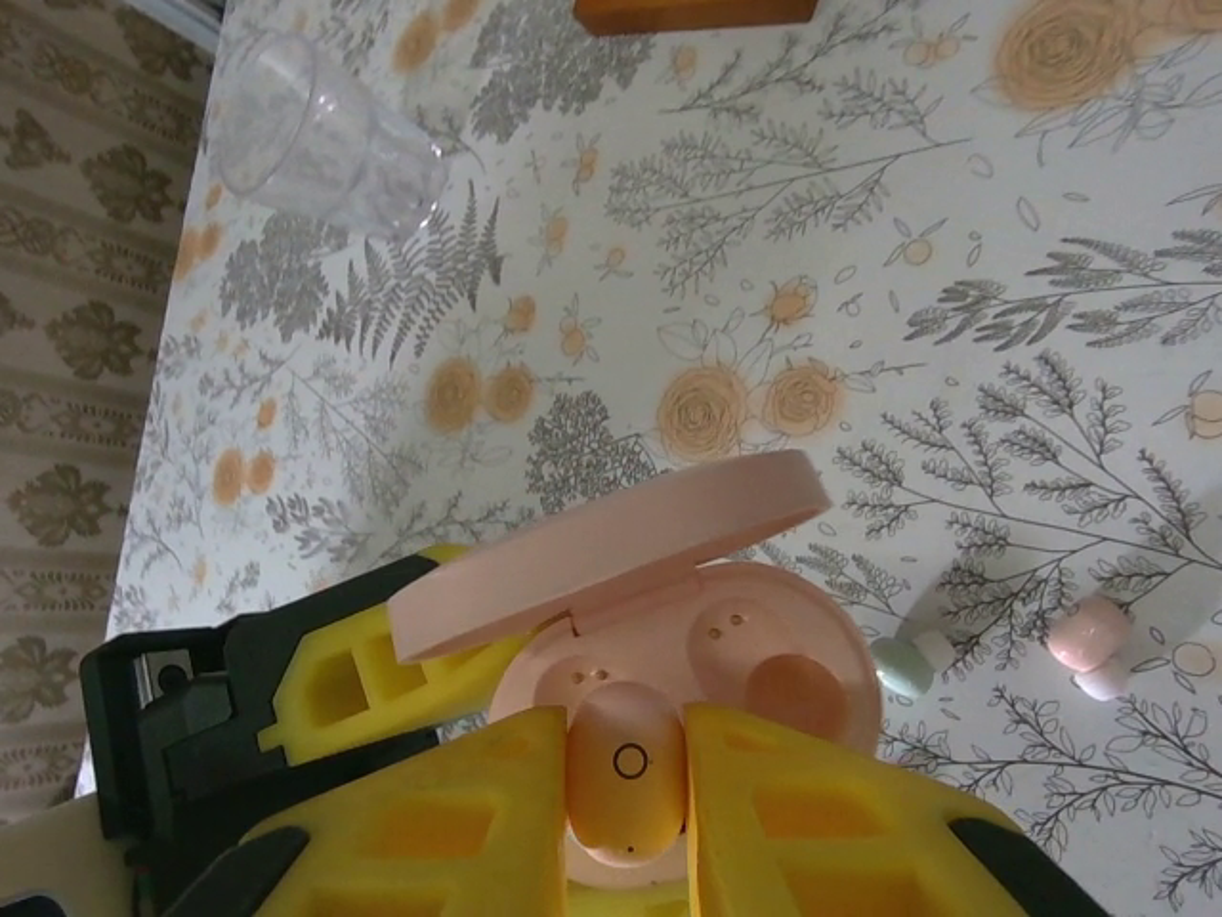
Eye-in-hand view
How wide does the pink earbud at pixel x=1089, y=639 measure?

2 cm

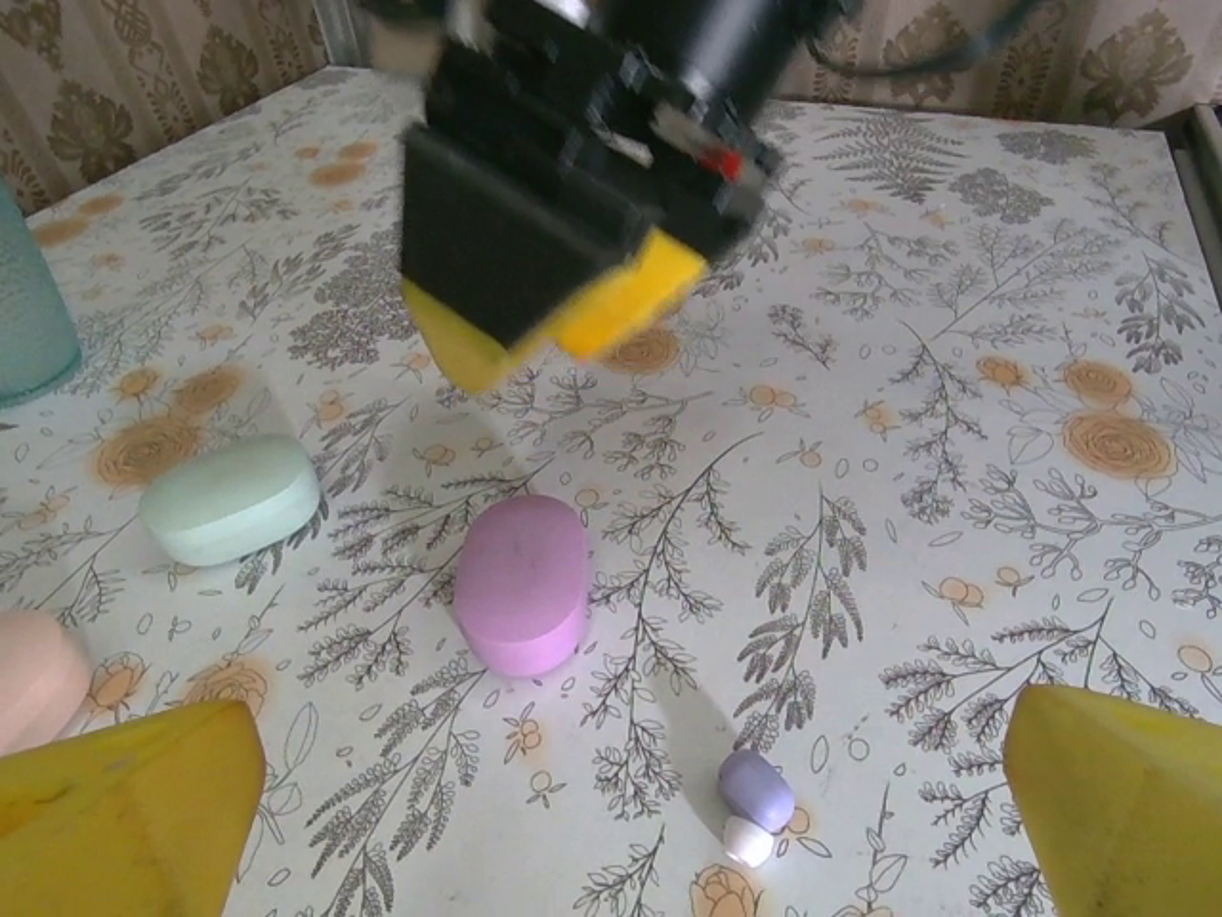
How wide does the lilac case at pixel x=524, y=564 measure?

4 cm

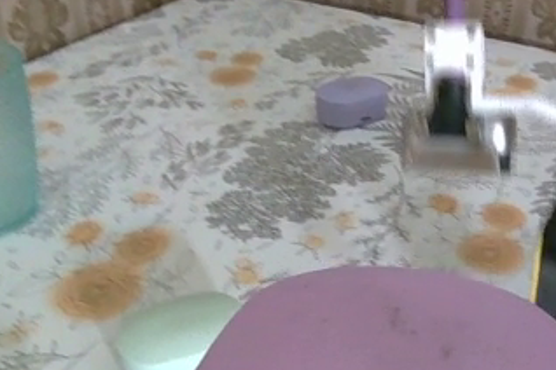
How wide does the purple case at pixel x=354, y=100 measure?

5 cm

